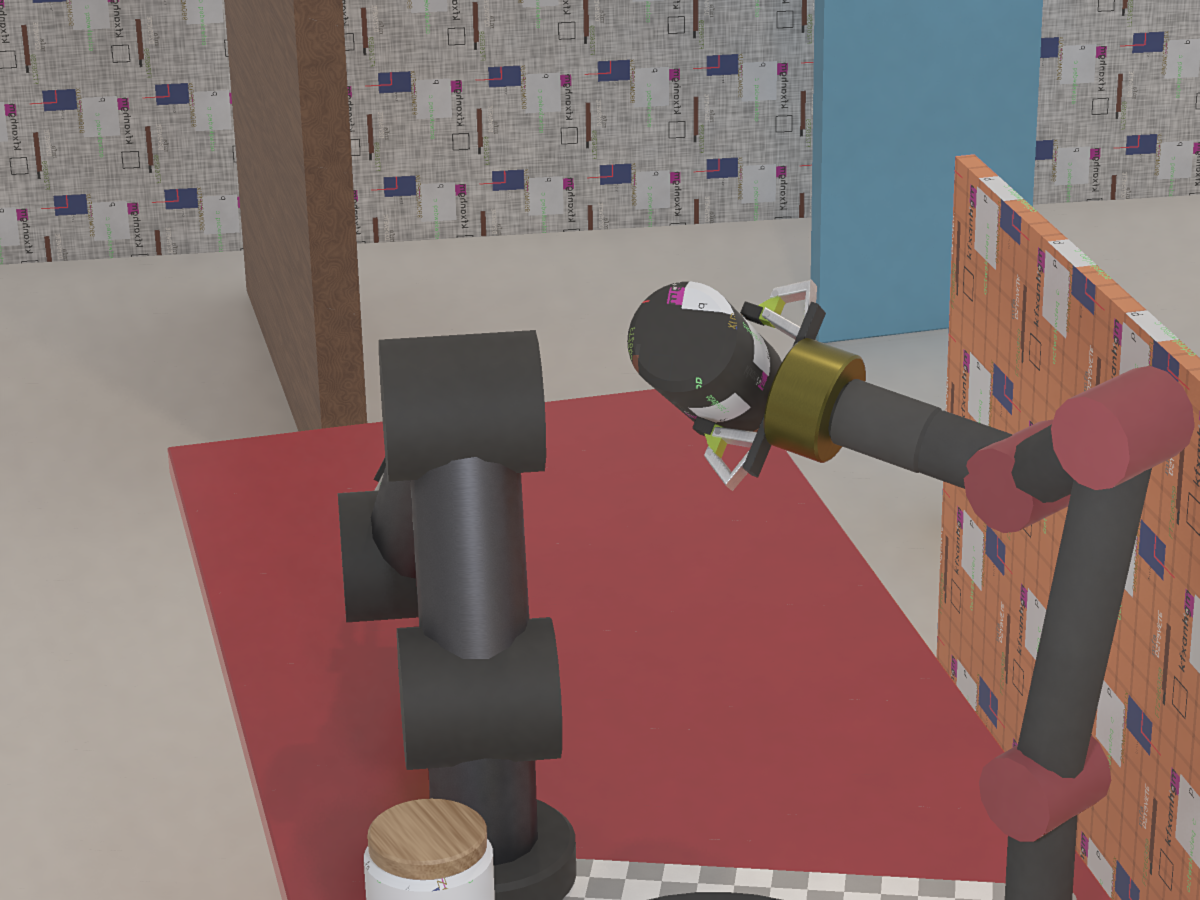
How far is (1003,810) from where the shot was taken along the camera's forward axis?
1.854 metres

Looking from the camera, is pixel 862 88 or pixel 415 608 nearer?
pixel 415 608

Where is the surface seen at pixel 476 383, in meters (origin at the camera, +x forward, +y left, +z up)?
(1.913, 0.083, 0.045)

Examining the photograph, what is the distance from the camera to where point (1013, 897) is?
74.29 inches

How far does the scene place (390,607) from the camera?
2.121m

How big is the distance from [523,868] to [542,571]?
511 mm

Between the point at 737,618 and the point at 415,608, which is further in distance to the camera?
the point at 737,618

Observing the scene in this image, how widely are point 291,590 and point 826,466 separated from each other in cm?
171.6

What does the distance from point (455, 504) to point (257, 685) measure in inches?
17.43

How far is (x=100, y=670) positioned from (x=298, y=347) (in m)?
0.672

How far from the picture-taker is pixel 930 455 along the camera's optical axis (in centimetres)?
189.1

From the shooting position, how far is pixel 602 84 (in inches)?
189.19

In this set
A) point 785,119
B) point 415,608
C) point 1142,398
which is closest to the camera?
point 1142,398

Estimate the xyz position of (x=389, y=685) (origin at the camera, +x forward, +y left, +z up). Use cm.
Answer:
(230.1, 16.9, -18.9)

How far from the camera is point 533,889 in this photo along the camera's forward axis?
6.528ft

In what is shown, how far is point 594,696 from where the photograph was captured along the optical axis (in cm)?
227.9

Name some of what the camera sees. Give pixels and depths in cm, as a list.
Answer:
- jar (429, 853): 184.7 cm

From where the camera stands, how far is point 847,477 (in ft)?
13.210
